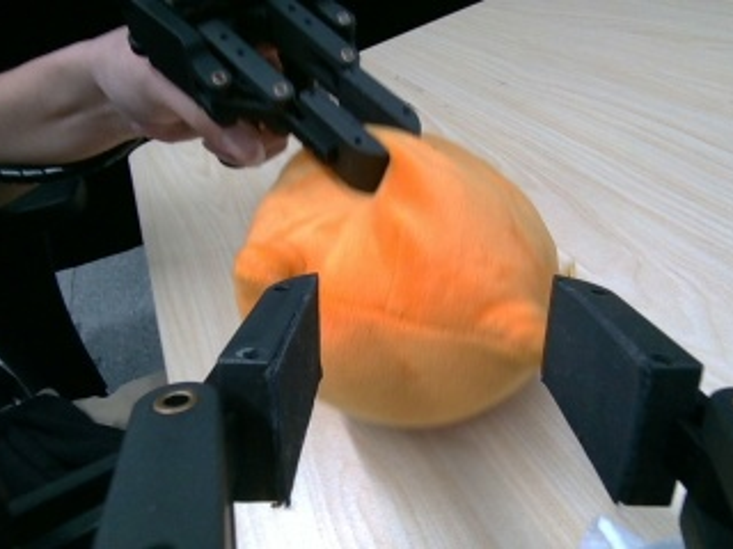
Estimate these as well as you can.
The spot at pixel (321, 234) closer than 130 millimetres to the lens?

No

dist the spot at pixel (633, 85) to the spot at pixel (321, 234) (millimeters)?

340 millimetres

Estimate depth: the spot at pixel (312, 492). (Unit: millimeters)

213 millimetres

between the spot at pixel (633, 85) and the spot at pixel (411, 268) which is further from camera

The spot at pixel (633, 85)

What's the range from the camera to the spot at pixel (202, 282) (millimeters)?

346 millimetres

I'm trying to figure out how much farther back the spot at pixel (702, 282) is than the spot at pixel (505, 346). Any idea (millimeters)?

81 millimetres

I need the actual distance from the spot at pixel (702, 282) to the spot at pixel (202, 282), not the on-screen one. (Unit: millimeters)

298 millimetres

